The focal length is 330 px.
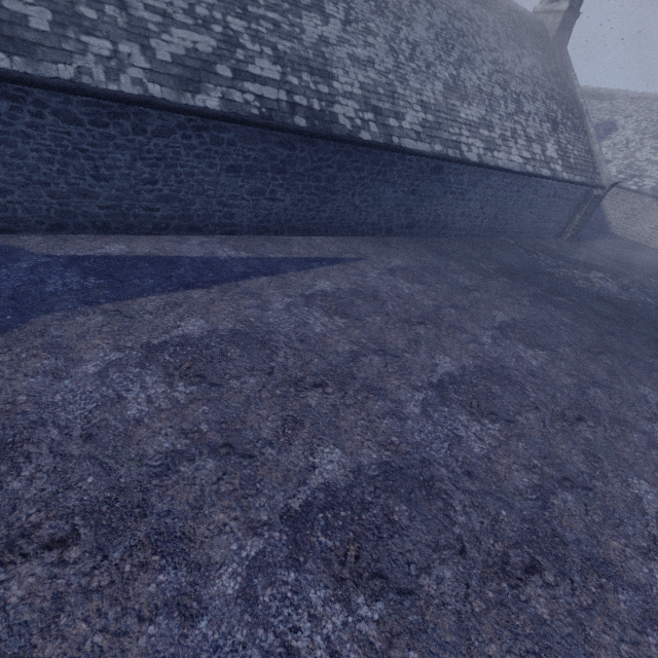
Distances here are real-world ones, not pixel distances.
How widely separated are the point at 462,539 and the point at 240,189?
8597 millimetres

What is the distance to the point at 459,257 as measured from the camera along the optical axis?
38.8 ft

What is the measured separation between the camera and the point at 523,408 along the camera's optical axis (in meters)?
5.75

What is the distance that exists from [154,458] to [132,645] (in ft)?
5.25

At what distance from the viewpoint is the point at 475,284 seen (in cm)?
1005

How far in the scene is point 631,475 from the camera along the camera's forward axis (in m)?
5.01

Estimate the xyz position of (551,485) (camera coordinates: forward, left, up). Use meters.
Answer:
(4.54, -3.07, -2.16)

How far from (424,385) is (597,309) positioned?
853cm

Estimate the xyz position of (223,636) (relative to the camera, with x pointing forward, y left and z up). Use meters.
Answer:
(2.65, 0.85, -2.48)

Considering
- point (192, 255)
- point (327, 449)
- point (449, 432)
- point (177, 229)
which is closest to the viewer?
point (327, 449)

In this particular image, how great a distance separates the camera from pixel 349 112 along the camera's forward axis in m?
9.14

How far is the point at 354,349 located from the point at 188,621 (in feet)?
14.1

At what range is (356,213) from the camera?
10.8 m

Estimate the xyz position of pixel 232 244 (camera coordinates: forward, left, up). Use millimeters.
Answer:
(8727, 2550, 2250)

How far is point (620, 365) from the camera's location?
25.5ft

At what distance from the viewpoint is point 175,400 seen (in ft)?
14.4

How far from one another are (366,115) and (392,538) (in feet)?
33.7

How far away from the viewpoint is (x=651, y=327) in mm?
10195

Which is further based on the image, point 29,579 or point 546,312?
point 546,312

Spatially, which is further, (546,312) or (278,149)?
(546,312)

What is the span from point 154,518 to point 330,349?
3.58m

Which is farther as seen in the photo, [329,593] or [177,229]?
[177,229]

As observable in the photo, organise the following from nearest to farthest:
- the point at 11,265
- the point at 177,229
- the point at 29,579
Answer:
1. the point at 29,579
2. the point at 11,265
3. the point at 177,229
